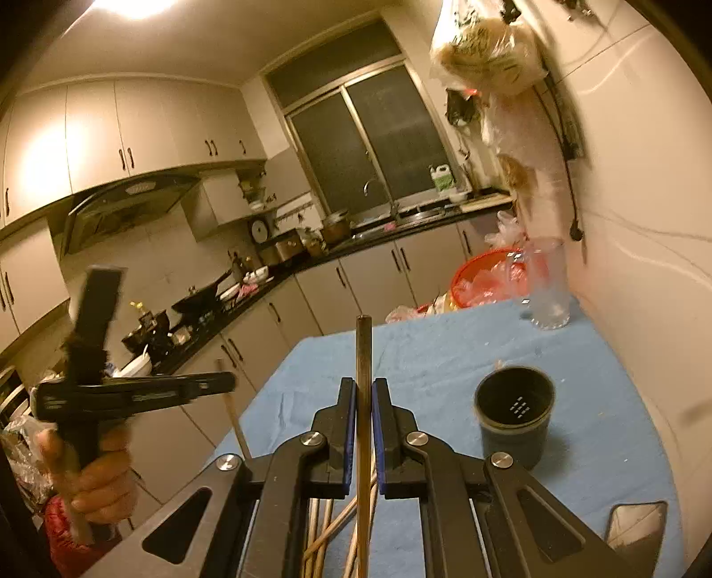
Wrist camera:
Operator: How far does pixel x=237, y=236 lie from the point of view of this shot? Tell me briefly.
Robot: Depth: 1.99 meters.
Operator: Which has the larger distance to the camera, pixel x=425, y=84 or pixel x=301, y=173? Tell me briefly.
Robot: Pixel x=301, y=173 is more distant.
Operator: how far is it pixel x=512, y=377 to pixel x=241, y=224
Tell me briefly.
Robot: They're about 2.25 meters apart.
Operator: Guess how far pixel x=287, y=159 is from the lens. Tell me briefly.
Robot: Estimated at 1.91 meters.
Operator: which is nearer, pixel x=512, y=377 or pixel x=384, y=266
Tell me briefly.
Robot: Should be pixel x=512, y=377.
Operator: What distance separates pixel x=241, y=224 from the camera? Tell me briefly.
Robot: It's about 2.02 meters away.
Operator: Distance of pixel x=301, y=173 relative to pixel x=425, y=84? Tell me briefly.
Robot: Just about 1.20 meters.
